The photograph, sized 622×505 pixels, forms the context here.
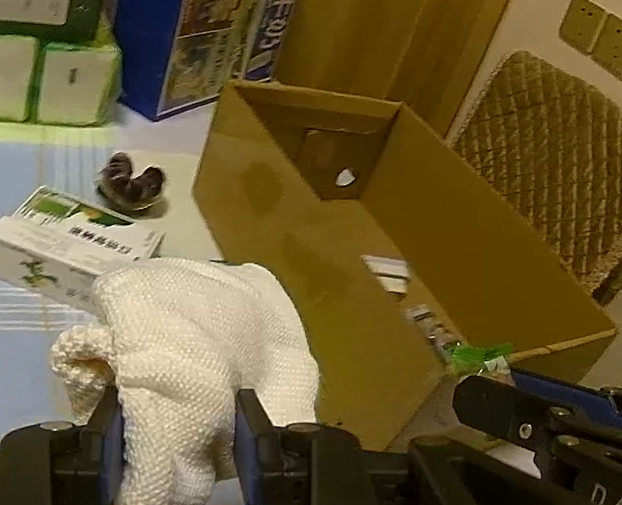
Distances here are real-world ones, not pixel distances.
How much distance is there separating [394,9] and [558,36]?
0.314 meters

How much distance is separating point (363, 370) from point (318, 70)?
2.397 ft

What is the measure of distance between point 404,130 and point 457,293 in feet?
0.590

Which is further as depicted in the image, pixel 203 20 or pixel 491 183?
pixel 491 183

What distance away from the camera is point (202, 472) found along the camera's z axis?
0.445ft

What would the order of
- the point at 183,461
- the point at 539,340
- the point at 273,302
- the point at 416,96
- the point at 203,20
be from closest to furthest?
1. the point at 183,461
2. the point at 273,302
3. the point at 539,340
4. the point at 203,20
5. the point at 416,96

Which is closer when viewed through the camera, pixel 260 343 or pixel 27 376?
pixel 260 343

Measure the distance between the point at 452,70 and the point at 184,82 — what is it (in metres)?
0.642

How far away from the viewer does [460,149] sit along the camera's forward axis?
3.601 ft

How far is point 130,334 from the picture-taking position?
0.139 m

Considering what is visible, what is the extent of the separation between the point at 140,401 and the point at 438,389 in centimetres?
21.2

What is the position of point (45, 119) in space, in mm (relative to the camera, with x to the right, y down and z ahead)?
(-281, -147, 581)

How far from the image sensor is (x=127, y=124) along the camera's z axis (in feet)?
2.119

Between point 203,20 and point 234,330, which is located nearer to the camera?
point 234,330

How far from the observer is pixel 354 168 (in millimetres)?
657

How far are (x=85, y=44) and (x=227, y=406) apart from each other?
530mm

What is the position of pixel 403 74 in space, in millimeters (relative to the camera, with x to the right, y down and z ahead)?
(182, -329, 1073)

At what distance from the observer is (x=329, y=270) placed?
0.382 meters

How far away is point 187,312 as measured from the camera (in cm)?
15.0

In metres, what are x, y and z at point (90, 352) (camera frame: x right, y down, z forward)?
(-0.056, 0.026, 0.143)

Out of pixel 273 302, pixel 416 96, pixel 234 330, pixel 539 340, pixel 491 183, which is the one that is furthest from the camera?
pixel 416 96

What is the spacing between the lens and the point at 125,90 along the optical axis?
66.5 cm

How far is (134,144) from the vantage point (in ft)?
2.033
